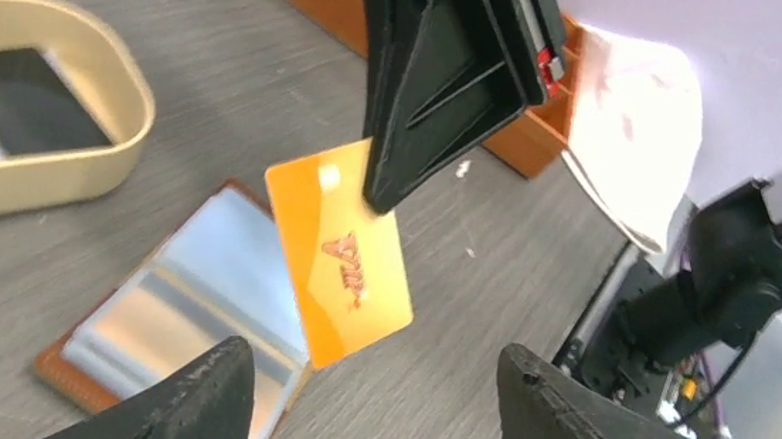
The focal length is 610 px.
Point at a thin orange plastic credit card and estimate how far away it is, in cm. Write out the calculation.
Pixel: (340, 241)
Opposite edges: (318, 155), (368, 345)
Span in pixels = sqrt((368 - 318)^2 + (345 - 155)^2) = 196 px
True span: about 8.1 cm
Depth = focal length * true span / span in pixels = 610 * 8.1 / 196 = 25.2 cm
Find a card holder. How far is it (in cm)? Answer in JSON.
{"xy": [206, 291], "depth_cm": 30.5}
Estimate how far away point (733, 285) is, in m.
0.40
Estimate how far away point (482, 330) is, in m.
0.42
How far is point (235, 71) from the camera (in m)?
0.42
